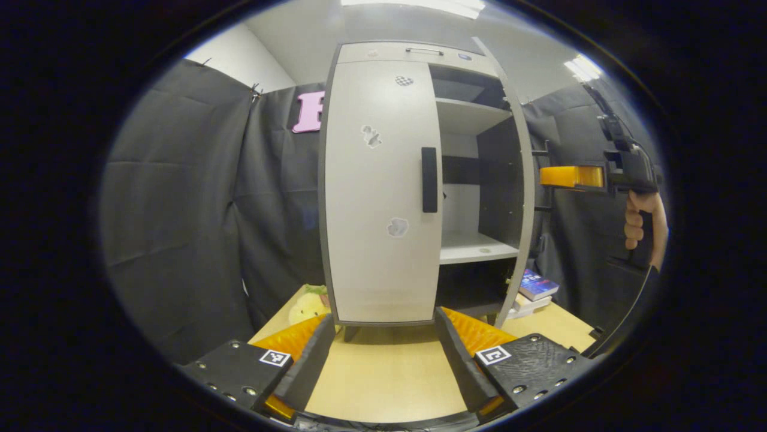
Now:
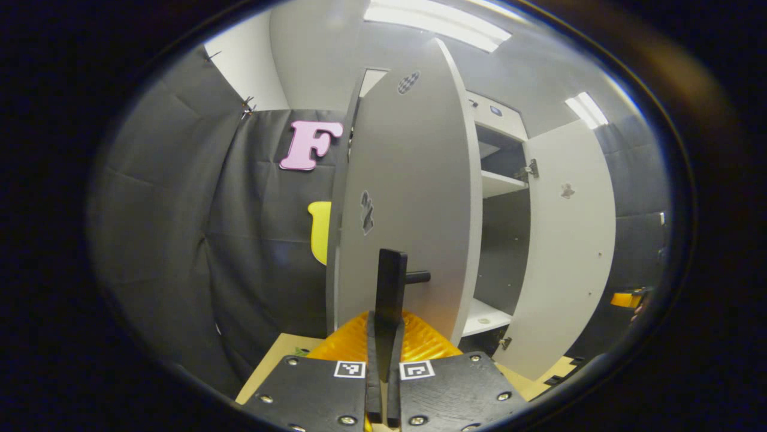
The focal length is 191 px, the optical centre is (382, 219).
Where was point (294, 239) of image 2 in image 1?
[311, 188]
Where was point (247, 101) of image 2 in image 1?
[253, 87]
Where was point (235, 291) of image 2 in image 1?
[262, 242]
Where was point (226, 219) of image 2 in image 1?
[251, 181]
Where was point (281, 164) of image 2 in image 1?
[294, 129]
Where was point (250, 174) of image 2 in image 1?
[268, 142]
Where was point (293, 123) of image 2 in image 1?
[300, 96]
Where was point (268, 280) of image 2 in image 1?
[291, 227]
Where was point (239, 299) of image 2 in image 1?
[266, 248]
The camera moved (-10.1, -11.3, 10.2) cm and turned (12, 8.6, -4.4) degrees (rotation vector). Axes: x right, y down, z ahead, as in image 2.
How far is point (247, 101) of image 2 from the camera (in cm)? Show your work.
Same point in image 1: (253, 87)
Lens distortion: too large to triangulate
Depth ≈ 70.2 cm
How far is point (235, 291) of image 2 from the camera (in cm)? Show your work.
Same point in image 1: (262, 242)
Lens distortion: too large to triangulate
Depth ≈ 59.0 cm
